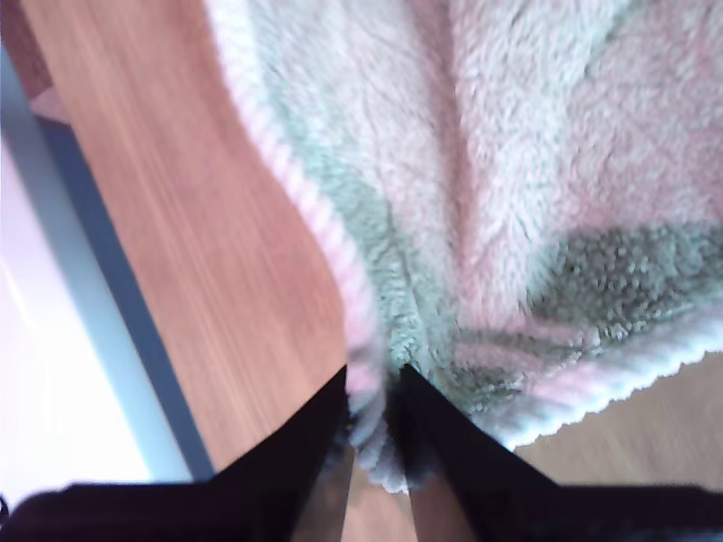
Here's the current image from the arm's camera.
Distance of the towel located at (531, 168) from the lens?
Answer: 14.7 centimetres
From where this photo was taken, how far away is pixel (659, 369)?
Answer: 13.8 centimetres
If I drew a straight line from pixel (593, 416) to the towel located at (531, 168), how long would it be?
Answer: 7.4 centimetres
